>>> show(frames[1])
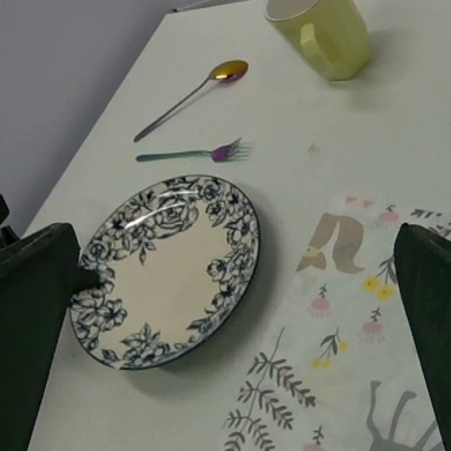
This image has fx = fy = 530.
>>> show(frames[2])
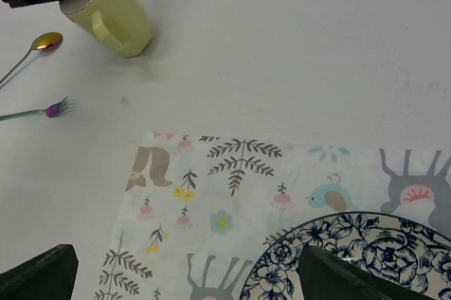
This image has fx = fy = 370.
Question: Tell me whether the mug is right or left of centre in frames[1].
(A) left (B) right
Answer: (B)

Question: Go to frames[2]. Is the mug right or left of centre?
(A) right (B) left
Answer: (B)

